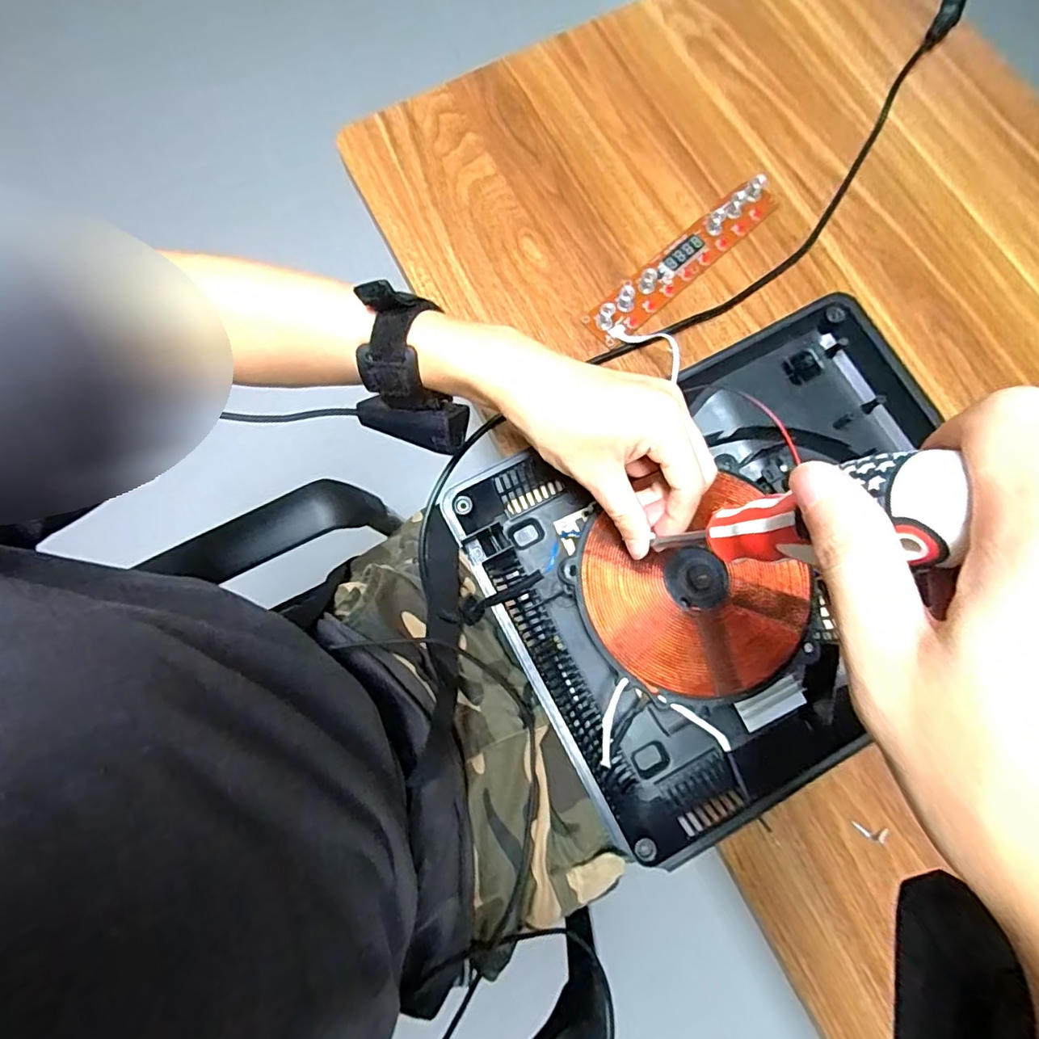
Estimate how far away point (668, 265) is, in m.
0.463
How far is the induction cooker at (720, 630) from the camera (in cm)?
38.8
